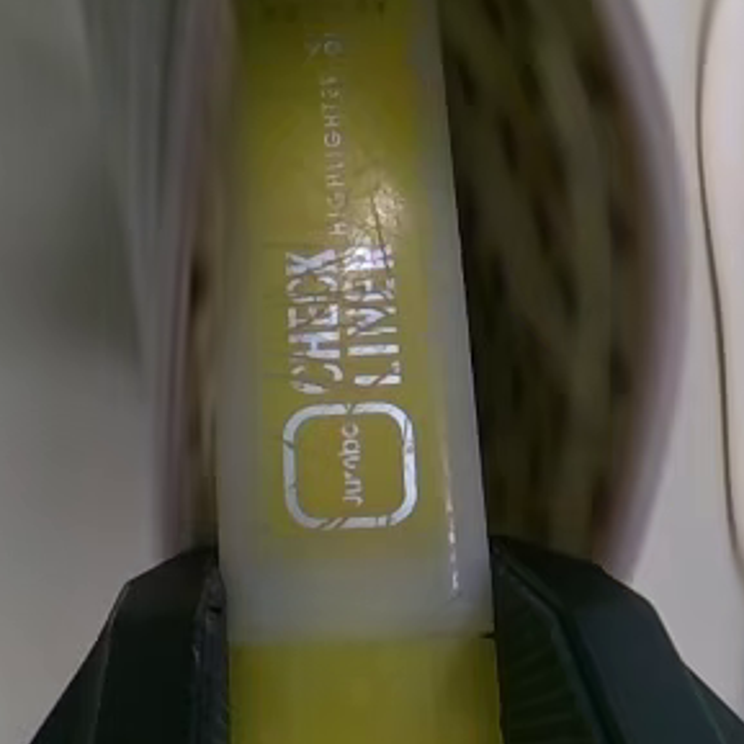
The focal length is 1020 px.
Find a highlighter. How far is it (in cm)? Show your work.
Position in the image: (346, 364)
Opposite edges: (218, 482), (480, 473)
Size in the image = sqrt((480 - 218)^2 + (482 - 473)^2) = 262 px
Physical size: about 2.4 cm
Depth = focal length * physical size / size in the image = 1020 * 2.4 / 262 = 9.3 cm
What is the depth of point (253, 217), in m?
0.100
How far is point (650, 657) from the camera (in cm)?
7.2
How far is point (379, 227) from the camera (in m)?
0.099
